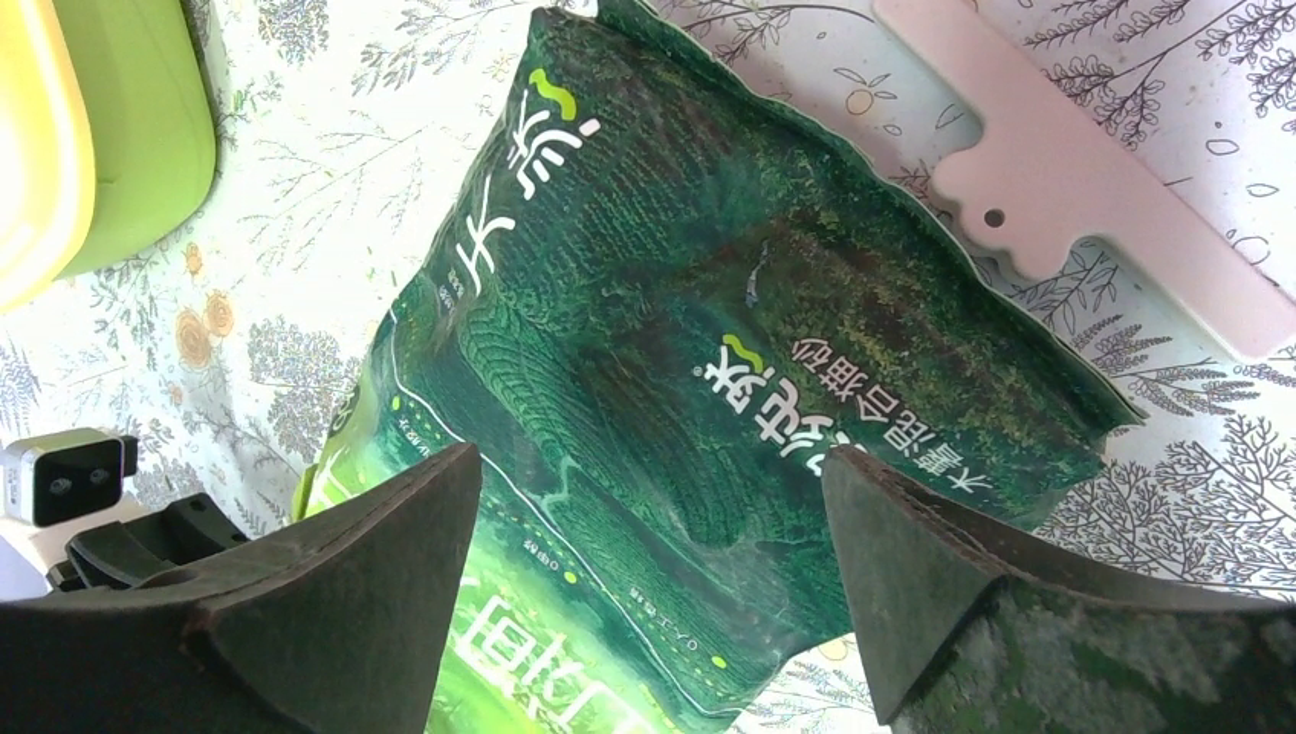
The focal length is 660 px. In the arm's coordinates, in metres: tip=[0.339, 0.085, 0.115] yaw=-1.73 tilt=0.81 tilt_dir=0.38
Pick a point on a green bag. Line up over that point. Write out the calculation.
Green bag: at (734, 352)
Where the gripper would land: (702, 424)
Error right in the picture ≈ 0.006 m
Error up in the picture ≈ 0.018 m
Picture right, in the arm's axes = (cos(yaw), sin(yaw)) = (cos(-1.73), sin(-1.73)) = (-0.159, -0.987)
Picture up, in the arm's axes = (-sin(yaw), cos(yaw)) = (0.987, -0.159)
Move = error right × picture right + error up × picture up = 0.006 × (-0.159, -0.987) + 0.018 × (0.987, -0.159) = (0.017, -0.009) m
Goal = tip + move = (0.339, 0.085) + (0.017, -0.009) = (0.356, 0.076) m
Length of the move = √(0.017² + (-0.009)²) = 0.019 m
Lined up to begin with (within 0.02 m)? 0.019 < 0.02, so yes
